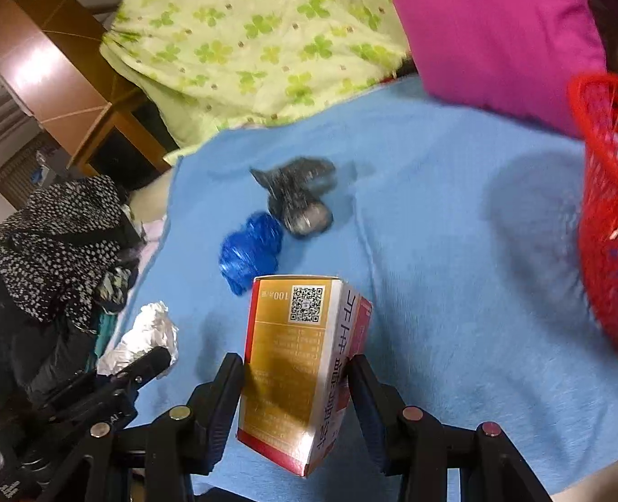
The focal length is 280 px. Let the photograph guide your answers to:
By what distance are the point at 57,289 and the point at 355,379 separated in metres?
0.711

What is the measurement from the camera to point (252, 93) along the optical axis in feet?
2.516

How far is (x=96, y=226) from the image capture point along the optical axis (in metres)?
0.669

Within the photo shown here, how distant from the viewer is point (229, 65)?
0.774m

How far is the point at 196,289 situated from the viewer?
0.405 m

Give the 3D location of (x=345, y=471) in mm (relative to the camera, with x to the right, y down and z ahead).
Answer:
(29, 156, 151)

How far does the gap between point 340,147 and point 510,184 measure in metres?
0.281

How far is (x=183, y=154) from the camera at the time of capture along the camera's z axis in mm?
774

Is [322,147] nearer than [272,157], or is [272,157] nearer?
[322,147]

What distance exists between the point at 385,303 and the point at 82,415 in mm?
234

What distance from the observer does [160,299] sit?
0.452 meters

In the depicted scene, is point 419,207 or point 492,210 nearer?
point 492,210

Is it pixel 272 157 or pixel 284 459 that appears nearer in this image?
pixel 284 459

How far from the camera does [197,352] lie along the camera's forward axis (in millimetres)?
312

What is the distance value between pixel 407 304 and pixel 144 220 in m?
0.857

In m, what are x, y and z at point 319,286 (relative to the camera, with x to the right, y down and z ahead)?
(0.004, 0.013, 0.104)

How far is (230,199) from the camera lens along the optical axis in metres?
0.546
